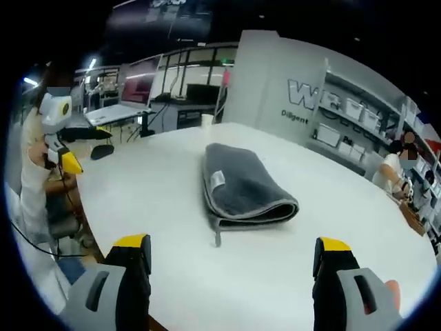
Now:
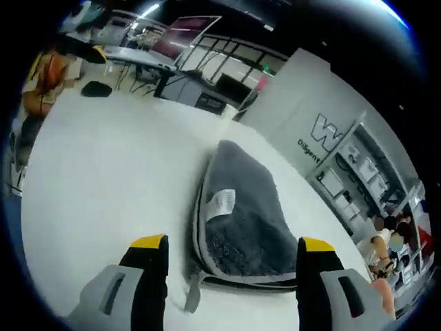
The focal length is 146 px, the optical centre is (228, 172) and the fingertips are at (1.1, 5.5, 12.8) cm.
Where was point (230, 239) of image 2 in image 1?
[228, 196]
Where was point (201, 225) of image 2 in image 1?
[209, 195]
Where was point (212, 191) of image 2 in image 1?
[210, 177]
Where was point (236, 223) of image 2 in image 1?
[230, 188]
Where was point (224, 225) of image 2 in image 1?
[222, 190]
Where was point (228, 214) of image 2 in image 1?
[222, 184]
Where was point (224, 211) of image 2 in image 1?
[218, 183]
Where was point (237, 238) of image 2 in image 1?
[233, 195]
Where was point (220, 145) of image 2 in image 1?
[207, 149]
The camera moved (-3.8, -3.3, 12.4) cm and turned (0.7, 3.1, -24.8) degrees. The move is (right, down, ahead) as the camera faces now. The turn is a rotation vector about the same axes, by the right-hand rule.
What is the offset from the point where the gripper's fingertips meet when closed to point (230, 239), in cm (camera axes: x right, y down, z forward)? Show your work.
Match in image 1: (228, 196)
Lens distortion: too large to triangulate
Depth ≈ 15.1 cm
Right of the camera ≈ 0.2 cm
Down from the camera ≈ 7.5 cm
Offset = (right, down, depth) - fingertips = (0.2, 7.5, 15.1) - (1.1, 5.5, 12.8) = (-0.9, 2.0, 2.3) cm
Is that point where the fingertips would close? no
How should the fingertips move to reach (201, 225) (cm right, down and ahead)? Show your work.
Match in image 1: (209, 195)
Lens distortion: too large to triangulate
Depth ≈ 15.5 cm
Right of the camera ≈ -3.1 cm
Down from the camera ≈ 6.0 cm
Offset = (right, down, depth) - fingertips = (-3.1, 6.0, 15.5) - (1.1, 5.5, 12.8) = (-4.2, 0.5, 2.7) cm
Is that point where the fingertips would close? no
